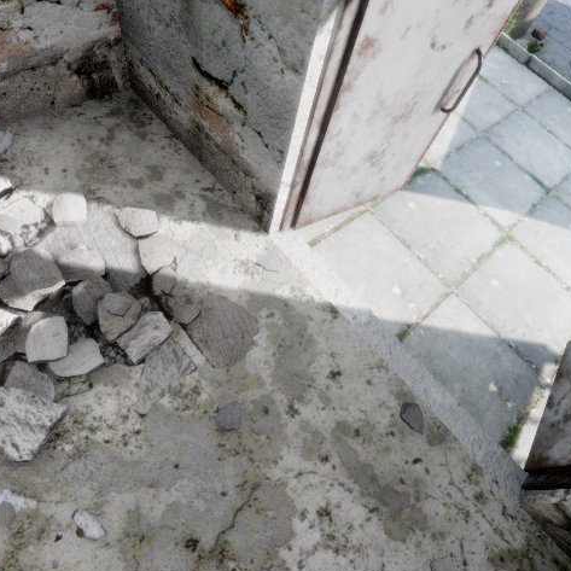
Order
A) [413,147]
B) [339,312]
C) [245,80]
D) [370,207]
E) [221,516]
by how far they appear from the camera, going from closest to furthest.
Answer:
1. [221,516]
2. [245,80]
3. [339,312]
4. [413,147]
5. [370,207]

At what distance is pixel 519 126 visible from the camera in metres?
4.47

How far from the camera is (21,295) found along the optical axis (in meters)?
2.31

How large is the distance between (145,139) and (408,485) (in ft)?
10.1

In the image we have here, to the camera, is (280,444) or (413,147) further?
(413,147)

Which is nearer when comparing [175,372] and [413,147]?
[175,372]

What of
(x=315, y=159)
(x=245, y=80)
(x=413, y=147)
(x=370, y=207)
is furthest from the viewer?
(x=370, y=207)

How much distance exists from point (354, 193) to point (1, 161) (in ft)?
8.13

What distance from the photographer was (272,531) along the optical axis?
6.58 feet

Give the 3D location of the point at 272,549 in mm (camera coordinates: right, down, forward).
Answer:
(-61, 1348, 1969)

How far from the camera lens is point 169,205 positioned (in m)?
2.88

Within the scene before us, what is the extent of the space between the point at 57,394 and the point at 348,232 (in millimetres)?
2266

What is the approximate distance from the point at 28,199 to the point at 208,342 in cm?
154

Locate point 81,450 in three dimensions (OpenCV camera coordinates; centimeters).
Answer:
(-103, 85, 205)

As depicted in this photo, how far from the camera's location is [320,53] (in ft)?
5.76

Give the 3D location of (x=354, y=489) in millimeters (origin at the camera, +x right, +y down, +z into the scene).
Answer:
(398, 1161, 2163)

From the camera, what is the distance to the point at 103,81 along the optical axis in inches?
125

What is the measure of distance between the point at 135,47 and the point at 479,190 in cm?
326

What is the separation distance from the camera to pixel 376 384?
2.49 metres

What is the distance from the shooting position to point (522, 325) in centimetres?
305

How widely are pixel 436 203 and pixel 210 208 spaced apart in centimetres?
209

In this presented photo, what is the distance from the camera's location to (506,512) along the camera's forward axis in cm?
223

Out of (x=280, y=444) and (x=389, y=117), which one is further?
(x=389, y=117)
